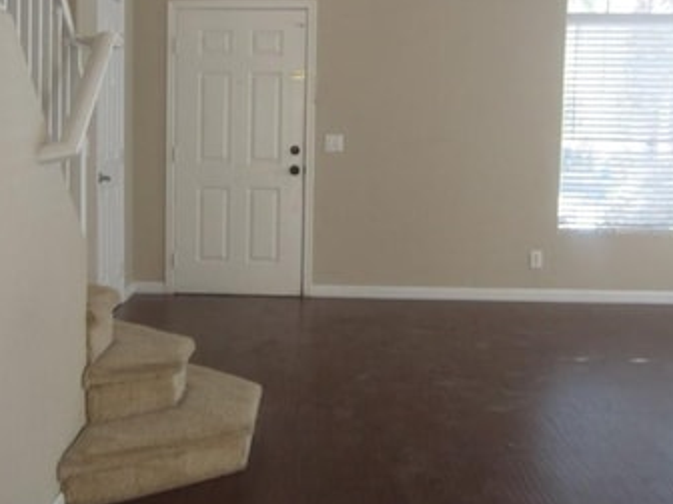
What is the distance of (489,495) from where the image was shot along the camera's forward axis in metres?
3.30

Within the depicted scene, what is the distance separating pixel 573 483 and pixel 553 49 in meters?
4.08

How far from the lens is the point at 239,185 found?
6.74 meters

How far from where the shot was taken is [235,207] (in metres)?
6.75

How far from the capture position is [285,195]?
676 centimetres

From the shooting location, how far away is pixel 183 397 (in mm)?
3509

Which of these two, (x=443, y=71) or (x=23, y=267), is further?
(x=443, y=71)

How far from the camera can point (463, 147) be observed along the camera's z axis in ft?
22.3

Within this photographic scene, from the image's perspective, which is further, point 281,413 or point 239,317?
point 239,317

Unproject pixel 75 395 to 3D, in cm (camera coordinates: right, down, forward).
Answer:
(-89, 49, 310)

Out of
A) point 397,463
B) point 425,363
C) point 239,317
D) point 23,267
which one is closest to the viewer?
point 23,267

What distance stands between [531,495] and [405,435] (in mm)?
697

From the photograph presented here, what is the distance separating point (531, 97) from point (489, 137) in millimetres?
405

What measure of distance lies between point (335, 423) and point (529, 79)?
368cm

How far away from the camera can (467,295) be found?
6.92 metres

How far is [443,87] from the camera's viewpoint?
22.2 feet

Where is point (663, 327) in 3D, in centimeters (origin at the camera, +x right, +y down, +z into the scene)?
(210, 49, 626)

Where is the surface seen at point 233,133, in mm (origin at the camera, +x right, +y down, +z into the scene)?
(-753, -867, 6696)

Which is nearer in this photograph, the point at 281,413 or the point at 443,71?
the point at 281,413

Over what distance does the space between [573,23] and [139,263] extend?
3580 mm

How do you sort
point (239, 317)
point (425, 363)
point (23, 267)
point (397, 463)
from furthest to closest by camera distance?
point (239, 317) > point (425, 363) > point (397, 463) > point (23, 267)

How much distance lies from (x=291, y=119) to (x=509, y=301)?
2064 millimetres

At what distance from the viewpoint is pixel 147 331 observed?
3.80m
